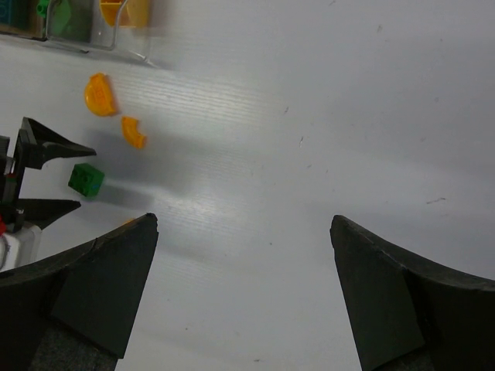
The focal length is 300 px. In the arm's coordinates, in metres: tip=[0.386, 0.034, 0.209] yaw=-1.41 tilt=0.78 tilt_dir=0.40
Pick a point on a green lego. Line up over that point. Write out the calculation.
Green lego: pixel (87, 178)
Where the gripper would land: (290, 179)
Error right in the image ≈ -0.252 m
Error up in the image ≈ -0.002 m
Image right, in the arm's axes = (cos(yaw), sin(yaw)) = (cos(-1.41), sin(-1.41)) = (0.160, -0.987)
Image up, in the arm's axes = (-sin(yaw), cos(yaw)) = (0.987, 0.160)
Move = error right · image right + error up · image up = -0.252 · (0.160, -0.987) + (-0.002) · (0.987, 0.160) = (-0.042, 0.248) m
Goal = tip + move = (0.386, 0.034) + (-0.042, 0.248) = (0.344, 0.282) m
Distance to move = √((-0.042)² + 0.248²) = 0.252 m
Lined up already (within 0.02 m)? 0.252 ≥ 0.02, so no
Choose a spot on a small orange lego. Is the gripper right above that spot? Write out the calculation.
Small orange lego: pixel (100, 102)
Where the gripper would land: (290, 179)
Error right in the image ≈ -0.231 m
Error up in the image ≈ 0.091 m
Image right, in the arm's axes = (cos(yaw), sin(yaw)) = (cos(-1.41), sin(-1.41)) = (0.160, -0.987)
Image up, in the arm's axes = (-sin(yaw), cos(yaw)) = (0.987, 0.160)
Move = error right · image right + error up · image up = -0.231 · (0.160, -0.987) + 0.091 · (0.987, 0.160) = (0.053, 0.243) m
Goal = tip + move = (0.386, 0.034) + (0.053, 0.243) = (0.439, 0.277) m
Distance to move = √(0.053² + 0.243²) = 0.249 m
Lined up (within 0.02 m)? 0.249 ≥ 0.02, so no
